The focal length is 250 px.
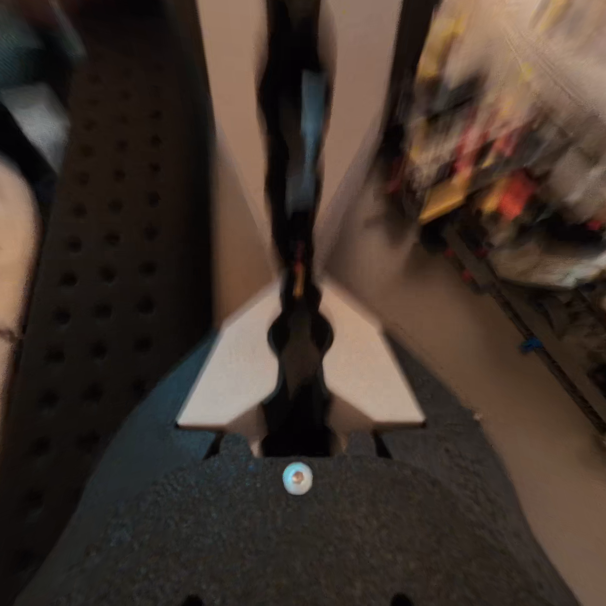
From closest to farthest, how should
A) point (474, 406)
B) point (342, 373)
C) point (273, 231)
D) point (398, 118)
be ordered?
point (342, 373) < point (273, 231) < point (474, 406) < point (398, 118)

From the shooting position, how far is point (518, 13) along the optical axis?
8.02 inches

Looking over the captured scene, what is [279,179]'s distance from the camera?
112mm

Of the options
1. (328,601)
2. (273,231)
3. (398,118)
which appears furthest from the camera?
(398,118)

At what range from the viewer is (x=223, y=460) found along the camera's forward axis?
52 mm

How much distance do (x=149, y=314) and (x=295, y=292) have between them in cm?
7.9

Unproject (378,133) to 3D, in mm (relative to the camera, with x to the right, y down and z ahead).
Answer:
(28, -63, 94)

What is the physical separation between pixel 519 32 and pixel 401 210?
184 millimetres

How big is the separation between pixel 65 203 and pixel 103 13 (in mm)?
176

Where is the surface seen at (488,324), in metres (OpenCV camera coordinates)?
(0.105, 0.012, 0.144)

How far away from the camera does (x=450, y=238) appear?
148 millimetres

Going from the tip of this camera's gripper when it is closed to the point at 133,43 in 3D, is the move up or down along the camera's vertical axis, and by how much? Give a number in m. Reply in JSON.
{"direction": "up", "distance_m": 0.180}

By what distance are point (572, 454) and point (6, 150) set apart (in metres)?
0.552

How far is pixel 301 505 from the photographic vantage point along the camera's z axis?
0.046 m

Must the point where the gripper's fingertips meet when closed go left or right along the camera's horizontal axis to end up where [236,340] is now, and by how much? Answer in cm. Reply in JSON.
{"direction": "left", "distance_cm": 2.2}

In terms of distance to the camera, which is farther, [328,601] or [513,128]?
[513,128]

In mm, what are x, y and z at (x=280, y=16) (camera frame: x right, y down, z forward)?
(-8, -105, 93)

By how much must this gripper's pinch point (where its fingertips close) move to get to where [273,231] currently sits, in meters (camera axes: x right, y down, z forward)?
(-0.012, -0.016, -0.043)

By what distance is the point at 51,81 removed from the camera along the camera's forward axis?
0.264 m

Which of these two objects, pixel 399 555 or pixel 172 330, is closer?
pixel 399 555

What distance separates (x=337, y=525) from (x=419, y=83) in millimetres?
218

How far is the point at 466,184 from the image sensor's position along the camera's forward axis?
128 mm

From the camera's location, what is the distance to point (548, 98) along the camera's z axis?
0.586 ft

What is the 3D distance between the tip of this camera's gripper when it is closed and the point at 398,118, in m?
0.113

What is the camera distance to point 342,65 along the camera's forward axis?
85mm

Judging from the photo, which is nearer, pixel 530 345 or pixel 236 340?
pixel 236 340

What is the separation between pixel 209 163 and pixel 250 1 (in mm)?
112
